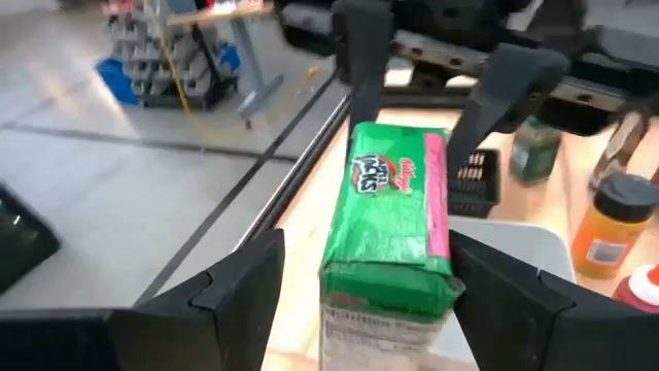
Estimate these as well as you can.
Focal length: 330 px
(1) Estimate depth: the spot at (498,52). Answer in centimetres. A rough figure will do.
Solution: 14 cm
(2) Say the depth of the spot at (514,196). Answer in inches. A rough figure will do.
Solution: 18 in
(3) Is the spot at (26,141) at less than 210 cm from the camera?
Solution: no
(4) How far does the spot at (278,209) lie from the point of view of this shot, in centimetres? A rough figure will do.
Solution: 53 cm
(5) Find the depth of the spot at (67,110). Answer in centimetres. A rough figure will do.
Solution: 347 cm
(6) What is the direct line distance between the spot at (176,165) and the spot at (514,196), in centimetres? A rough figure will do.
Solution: 232 cm
